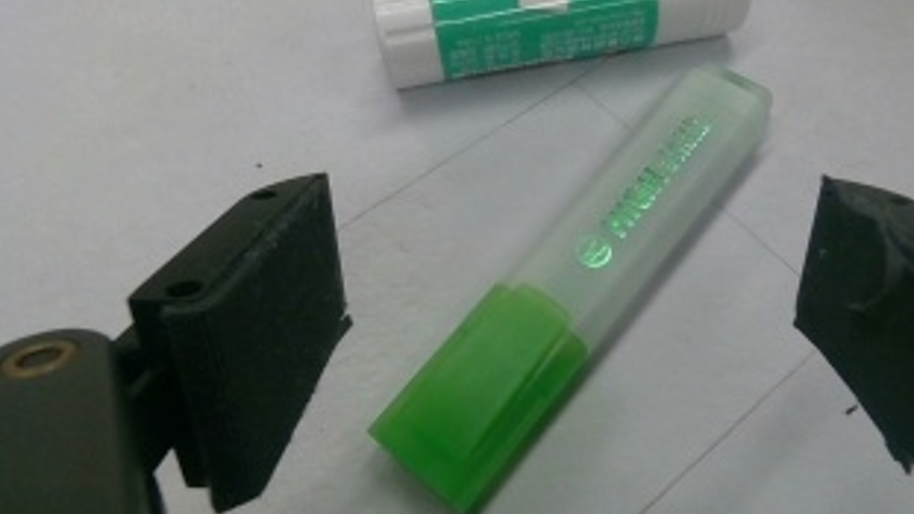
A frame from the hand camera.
Tell me the width of the green highlighter at x=465, y=415 in the real world.

~0.02 metres

